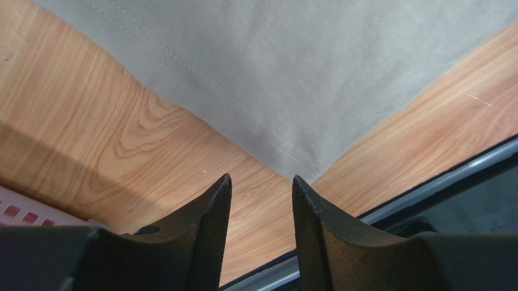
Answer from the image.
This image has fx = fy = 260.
Which way is the cloth seen at (294,71) from the gripper, left or right?
=> right
The cloth seen at (294,71): how far in front of the fingers, along the direction the hand points? (in metres)
=> around 0.038 m
